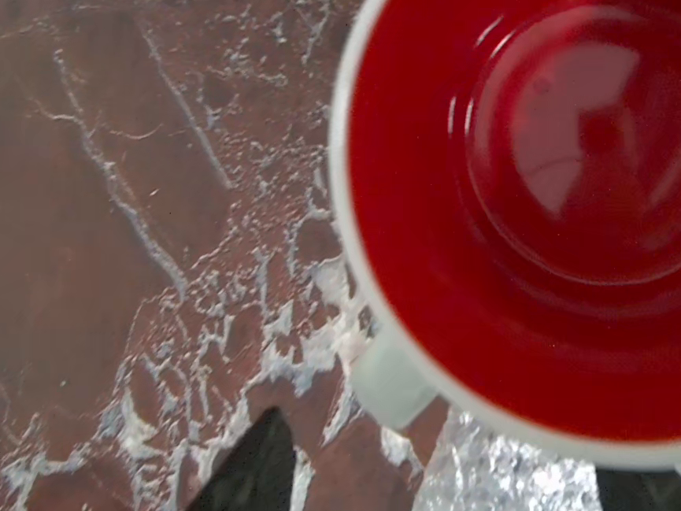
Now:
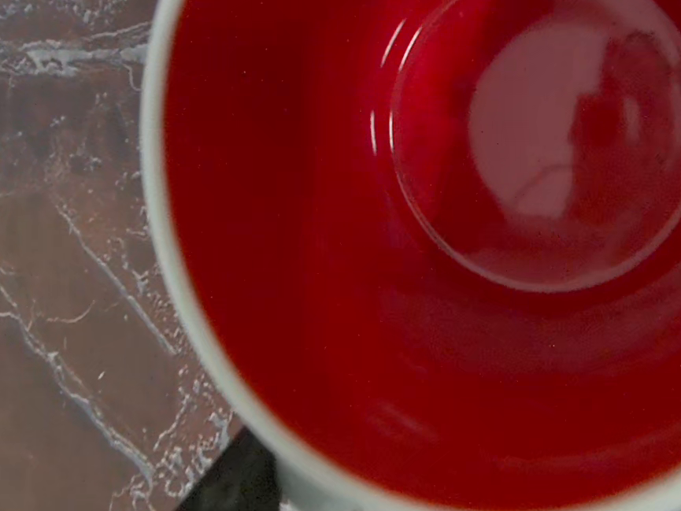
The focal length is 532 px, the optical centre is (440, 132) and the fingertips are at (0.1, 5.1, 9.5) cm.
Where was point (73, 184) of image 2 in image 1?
[163, 13]
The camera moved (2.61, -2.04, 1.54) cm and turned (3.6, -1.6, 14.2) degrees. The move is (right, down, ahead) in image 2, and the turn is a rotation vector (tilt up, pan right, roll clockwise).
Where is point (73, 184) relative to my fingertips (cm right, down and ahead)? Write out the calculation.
In image 1: (163, 13)
Lens distortion: small
With the camera's turn undone = (163, 13) rotated by (-3.6, 1.6, -14.2) degrees = (167, 117)
Disparity in x = 167 − 73 = 94 px
Pixels from centre = 167 − 440 = -273 px
Depth = (focal length × move right − pixels from centre × move ahead) / disparity = (532 × 2.61 − (-273) × 1.54) / 94 = (1388.52 − (-420.42)) / 94 = 1808.94 / 94 = 19.2 cm
Right of the camera = (x − centre x) × depth / focal length = (73 − 440) × 19.2 / 532 = -13.2 cm
Down from the camera = (y − centre y) × depth / focal length = (184 − 132) × 19.2 / 532 = 1.9 cm
Offset = (right, down, depth) − fingertips = (-13.2, 1.9, 19.2) − (0.1, 5.1, 9.5) = (-13.3, -3.2, 9.7) cm
Between the fingers? no
